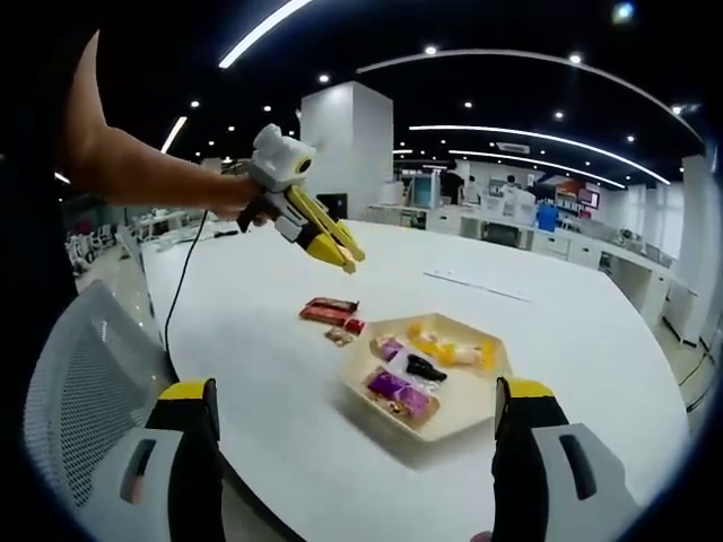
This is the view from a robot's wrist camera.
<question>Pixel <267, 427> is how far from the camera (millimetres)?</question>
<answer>196mm.</answer>
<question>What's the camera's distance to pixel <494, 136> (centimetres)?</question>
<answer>429.5cm.</answer>
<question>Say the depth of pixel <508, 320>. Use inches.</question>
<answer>15.3in.</answer>
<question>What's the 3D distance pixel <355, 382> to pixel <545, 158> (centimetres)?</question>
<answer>714.8cm.</answer>
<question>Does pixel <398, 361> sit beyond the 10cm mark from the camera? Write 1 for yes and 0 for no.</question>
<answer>1</answer>
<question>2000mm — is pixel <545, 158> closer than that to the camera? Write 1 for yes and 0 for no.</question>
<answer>0</answer>
